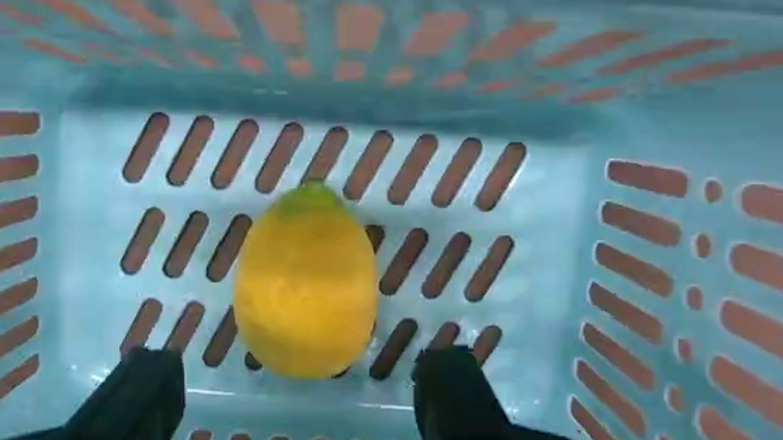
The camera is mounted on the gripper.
Looking at the yellow fruit at (305, 293), how wide is it?
[a] 4.0 cm
[b] 9.4 cm
[c] 6.2 cm
[c] 6.2 cm
Distance of the yellow fruit at (305, 293) from the lens?
[a] 22.1 cm
[b] 11.9 cm
[a] 22.1 cm
